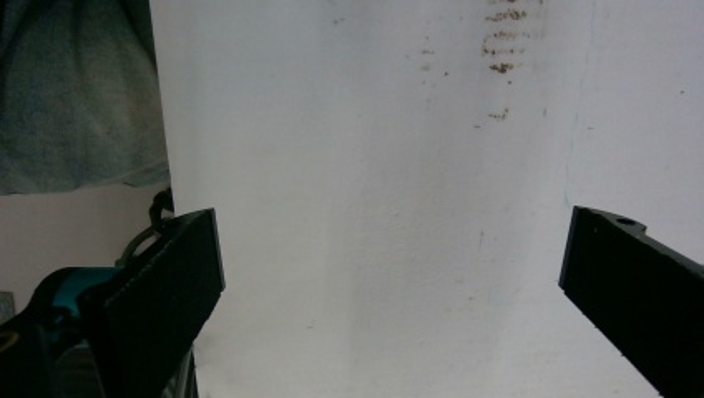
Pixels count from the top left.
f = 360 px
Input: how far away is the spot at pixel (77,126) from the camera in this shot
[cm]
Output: Maybe 31.1 centimeters.
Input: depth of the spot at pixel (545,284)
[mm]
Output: 298 millimeters, roughly.
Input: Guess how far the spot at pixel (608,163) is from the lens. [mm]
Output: Estimated at 274 millimeters.
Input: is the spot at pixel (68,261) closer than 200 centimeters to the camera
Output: Yes.
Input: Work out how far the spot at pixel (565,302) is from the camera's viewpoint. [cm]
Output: About 30.3 centimeters from the camera.
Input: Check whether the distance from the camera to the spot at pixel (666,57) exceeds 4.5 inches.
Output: Yes.
